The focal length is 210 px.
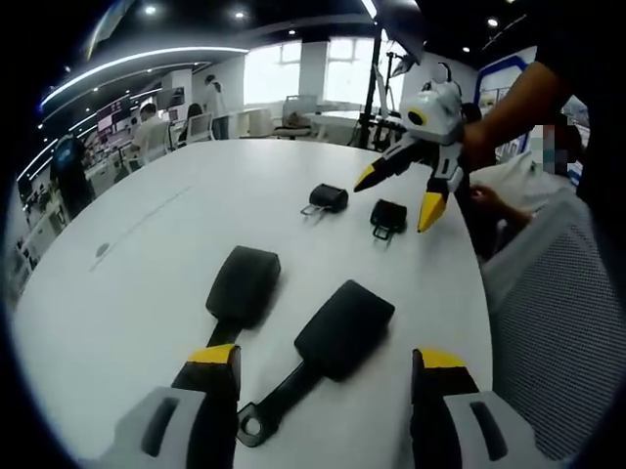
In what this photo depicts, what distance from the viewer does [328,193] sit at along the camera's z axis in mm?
314

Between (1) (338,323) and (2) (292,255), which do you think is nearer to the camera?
(1) (338,323)

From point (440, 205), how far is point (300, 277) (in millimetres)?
183

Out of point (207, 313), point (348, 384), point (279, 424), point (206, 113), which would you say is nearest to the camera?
point (279, 424)

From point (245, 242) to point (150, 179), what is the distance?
58.4cm

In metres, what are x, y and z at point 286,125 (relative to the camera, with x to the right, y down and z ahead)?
(-0.582, -2.048, 2.860)

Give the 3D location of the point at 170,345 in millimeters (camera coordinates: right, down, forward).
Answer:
(-143, 87, 144)

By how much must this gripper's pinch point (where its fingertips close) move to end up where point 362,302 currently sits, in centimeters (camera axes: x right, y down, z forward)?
(2.9, -1.8, 4.8)

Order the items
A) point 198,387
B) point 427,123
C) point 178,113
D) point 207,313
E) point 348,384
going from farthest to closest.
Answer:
1. point 178,113
2. point 427,123
3. point 207,313
4. point 348,384
5. point 198,387

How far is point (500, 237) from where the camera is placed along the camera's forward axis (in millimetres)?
608

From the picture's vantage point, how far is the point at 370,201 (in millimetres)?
358

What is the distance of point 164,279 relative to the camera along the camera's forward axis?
0.20 meters

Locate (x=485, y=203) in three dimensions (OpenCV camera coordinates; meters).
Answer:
(0.524, -0.158, 0.504)

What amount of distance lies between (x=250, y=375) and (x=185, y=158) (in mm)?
833

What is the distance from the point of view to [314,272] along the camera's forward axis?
0.23 metres

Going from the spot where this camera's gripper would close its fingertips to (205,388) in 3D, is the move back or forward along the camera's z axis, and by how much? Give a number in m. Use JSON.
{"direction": "back", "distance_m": 0.054}

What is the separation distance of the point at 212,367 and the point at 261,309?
0.360ft

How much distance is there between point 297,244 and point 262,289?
9.5cm

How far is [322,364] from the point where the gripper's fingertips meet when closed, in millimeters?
26

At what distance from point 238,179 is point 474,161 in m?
0.46

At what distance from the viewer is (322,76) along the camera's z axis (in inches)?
126.46

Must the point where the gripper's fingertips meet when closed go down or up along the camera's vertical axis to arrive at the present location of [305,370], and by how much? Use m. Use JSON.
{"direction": "down", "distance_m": 0.029}

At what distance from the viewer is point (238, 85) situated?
11.878ft

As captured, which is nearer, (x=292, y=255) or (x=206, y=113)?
(x=292, y=255)

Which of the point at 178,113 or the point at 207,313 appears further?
the point at 178,113

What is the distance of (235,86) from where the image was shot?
361.5 centimetres

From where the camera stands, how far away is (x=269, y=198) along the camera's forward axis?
351mm
